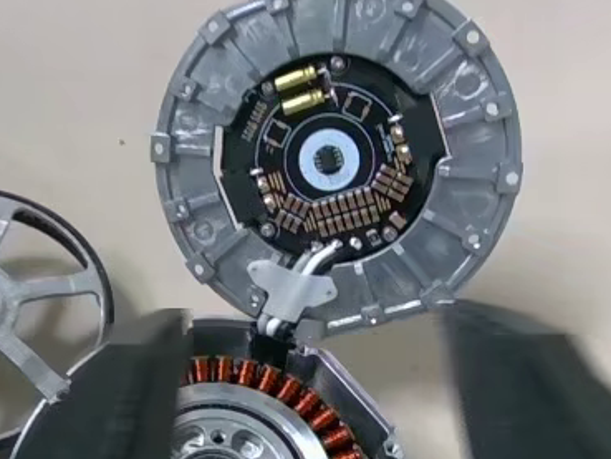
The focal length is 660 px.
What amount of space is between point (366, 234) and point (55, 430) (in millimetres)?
115

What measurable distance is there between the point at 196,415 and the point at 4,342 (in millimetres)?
57

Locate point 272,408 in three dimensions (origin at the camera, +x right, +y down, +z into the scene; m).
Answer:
(-0.009, 0.046, 0.167)

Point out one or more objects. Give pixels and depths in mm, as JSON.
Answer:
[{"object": "slight link", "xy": [290, 294], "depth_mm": 173}]

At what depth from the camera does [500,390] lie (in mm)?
91

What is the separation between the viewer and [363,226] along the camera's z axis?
0.174 meters

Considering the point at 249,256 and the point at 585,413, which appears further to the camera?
the point at 249,256

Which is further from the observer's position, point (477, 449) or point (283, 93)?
point (283, 93)

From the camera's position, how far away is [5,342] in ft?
0.558

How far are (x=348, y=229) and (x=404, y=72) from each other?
0.042 metres

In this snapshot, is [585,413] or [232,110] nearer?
[585,413]

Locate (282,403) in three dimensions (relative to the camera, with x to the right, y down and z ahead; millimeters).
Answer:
(-6, 45, 169)

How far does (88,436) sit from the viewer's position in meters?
0.068

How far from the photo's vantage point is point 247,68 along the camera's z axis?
0.165 m

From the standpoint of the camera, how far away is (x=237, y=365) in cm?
17.8

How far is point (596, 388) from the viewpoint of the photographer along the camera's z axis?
0.083 meters

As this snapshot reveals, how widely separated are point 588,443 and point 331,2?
0.118 meters

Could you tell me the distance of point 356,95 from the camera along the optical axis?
0.552 feet
